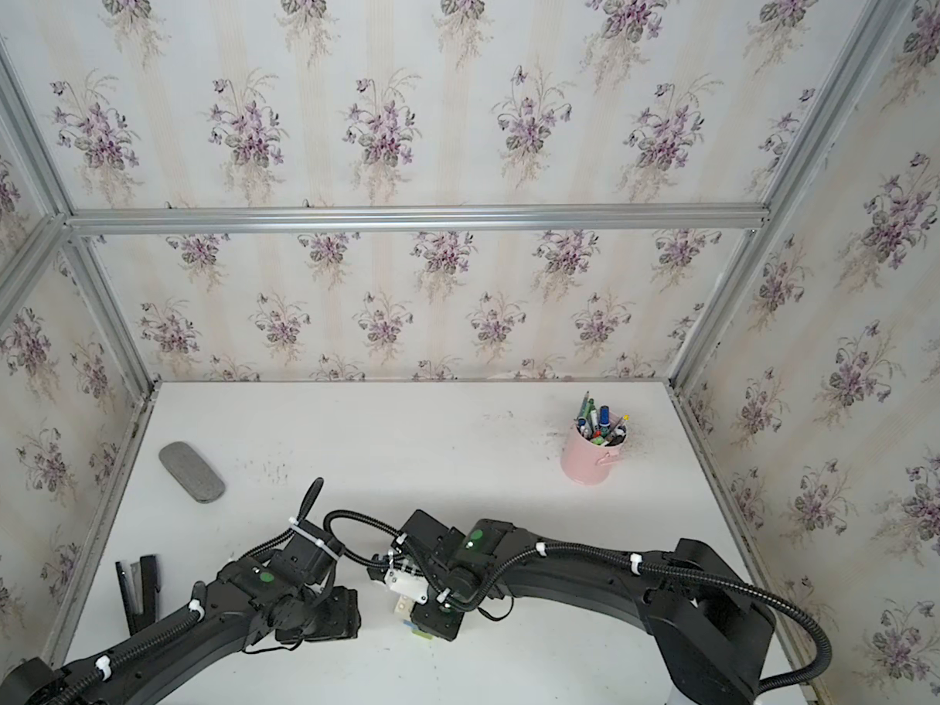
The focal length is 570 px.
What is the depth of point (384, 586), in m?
0.784
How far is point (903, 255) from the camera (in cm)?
75.0
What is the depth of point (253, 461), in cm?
108.1
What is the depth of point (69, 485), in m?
0.990
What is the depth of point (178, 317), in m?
1.126
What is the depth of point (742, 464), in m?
1.087
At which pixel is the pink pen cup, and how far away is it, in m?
(590, 449), 0.983 m
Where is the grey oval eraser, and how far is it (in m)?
(179, 459), 1.050 m
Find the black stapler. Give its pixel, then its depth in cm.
(138, 580), 90.3 cm
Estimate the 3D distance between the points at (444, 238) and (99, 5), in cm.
59.1
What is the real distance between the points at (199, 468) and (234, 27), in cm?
69.1
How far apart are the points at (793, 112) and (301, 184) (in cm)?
77.1
